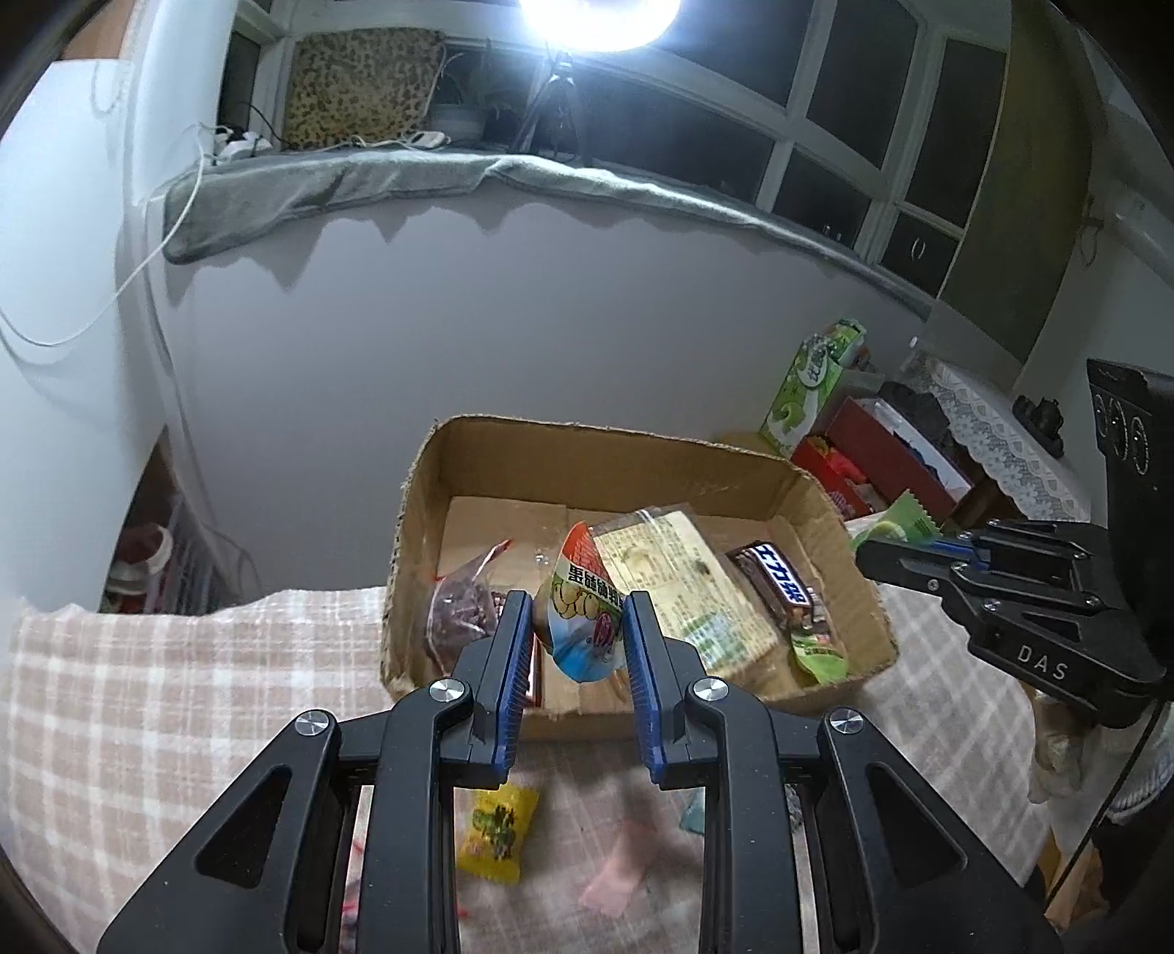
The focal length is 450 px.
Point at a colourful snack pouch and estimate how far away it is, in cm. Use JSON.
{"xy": [582, 609], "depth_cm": 10.6}
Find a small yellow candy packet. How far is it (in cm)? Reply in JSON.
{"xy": [499, 825], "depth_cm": 15.1}
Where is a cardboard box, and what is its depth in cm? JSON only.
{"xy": [469, 448], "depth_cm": 26.9}
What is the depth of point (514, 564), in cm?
26.3
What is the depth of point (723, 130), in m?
1.09
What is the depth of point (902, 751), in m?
0.21
